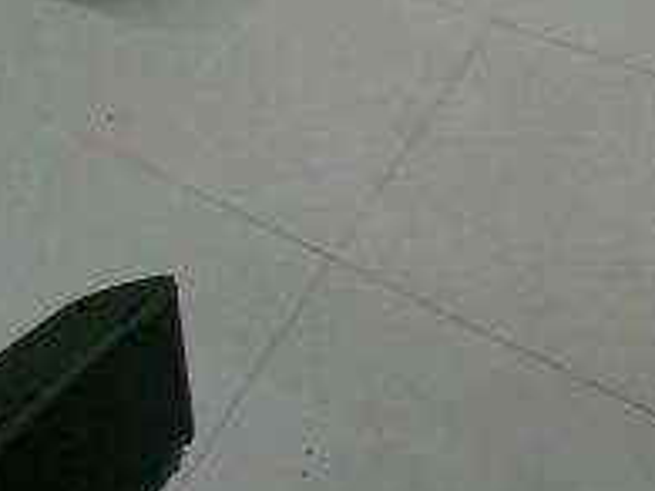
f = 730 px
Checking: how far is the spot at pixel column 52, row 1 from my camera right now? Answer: approximately 10.9 in
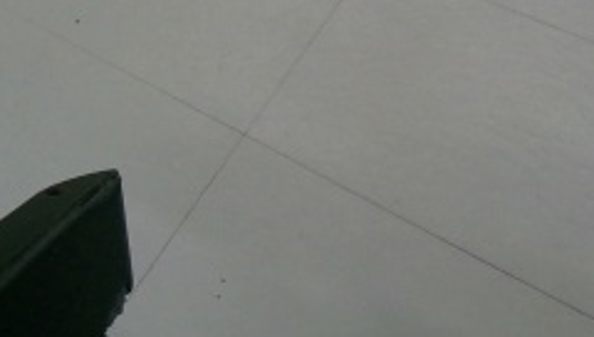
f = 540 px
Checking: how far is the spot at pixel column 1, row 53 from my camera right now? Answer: approximately 8.8 in
